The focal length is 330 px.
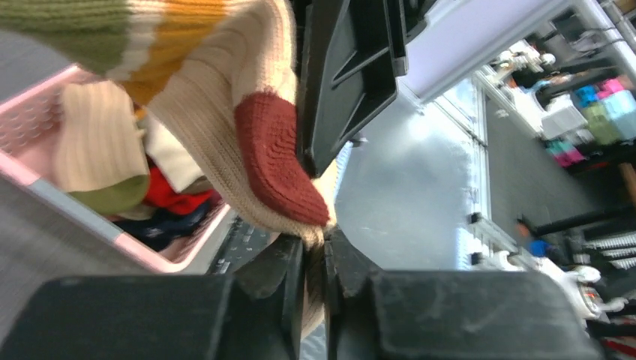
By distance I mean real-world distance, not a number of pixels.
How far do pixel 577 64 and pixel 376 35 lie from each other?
1.12 metres

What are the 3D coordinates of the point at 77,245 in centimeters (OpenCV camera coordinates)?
(-25.0, 6.6, 33.4)

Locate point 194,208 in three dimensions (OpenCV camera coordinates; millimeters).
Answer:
(-131, 28, 343)

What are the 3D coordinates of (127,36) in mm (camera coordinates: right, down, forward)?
(-59, -45, 100)

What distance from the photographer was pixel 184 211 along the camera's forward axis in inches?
13.48

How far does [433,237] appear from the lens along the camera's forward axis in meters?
0.68

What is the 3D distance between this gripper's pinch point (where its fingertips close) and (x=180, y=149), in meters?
0.27

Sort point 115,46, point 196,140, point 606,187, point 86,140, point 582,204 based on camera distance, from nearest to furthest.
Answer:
point 115,46 < point 196,140 < point 86,140 < point 582,204 < point 606,187

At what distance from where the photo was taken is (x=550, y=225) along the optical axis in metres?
3.02

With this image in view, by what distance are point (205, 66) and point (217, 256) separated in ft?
1.10

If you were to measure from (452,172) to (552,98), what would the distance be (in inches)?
30.37

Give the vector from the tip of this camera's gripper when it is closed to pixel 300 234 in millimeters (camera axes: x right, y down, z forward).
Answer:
(-4, 1, -34)

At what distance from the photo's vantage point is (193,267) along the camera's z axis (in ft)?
1.28

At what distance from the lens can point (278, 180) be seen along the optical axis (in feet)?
0.37

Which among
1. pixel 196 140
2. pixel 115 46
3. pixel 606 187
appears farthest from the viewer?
pixel 606 187

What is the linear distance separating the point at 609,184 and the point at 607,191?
16.0 cm

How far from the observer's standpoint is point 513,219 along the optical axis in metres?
2.86

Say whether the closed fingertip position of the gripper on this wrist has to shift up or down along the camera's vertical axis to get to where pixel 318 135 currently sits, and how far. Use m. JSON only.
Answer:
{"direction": "up", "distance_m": 0.035}

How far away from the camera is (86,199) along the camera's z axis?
292mm

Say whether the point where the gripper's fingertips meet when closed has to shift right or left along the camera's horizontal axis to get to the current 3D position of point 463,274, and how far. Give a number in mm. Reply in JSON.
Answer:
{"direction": "right", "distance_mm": 18}

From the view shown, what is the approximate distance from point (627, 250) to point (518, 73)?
9.822 ft

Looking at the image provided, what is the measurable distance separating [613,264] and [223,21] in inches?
162.92

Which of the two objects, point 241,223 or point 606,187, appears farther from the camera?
point 606,187

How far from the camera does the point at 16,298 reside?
0.960 feet

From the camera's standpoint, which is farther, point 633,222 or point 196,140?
point 633,222

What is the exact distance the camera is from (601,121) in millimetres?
3778

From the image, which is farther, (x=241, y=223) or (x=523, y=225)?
(x=523, y=225)
